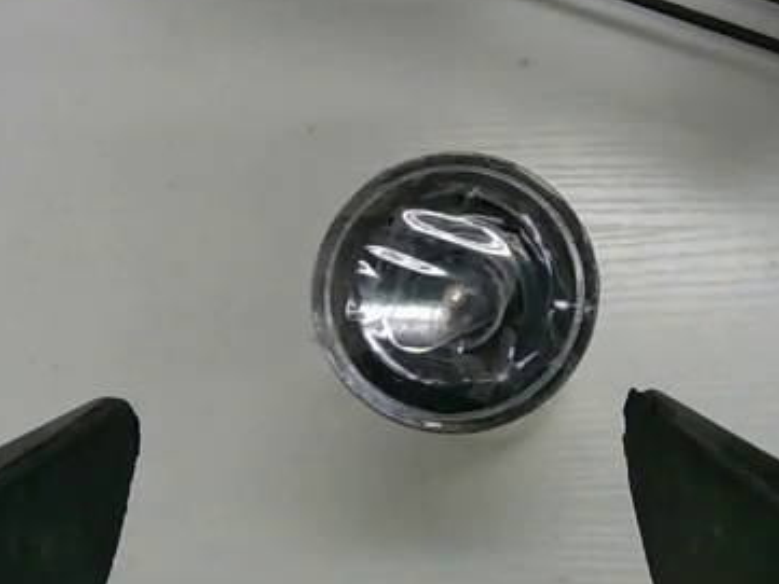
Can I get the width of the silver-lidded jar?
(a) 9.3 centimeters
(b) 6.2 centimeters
(b) 6.2 centimeters
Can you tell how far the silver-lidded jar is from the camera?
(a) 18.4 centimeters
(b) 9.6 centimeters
(a) 18.4 centimeters
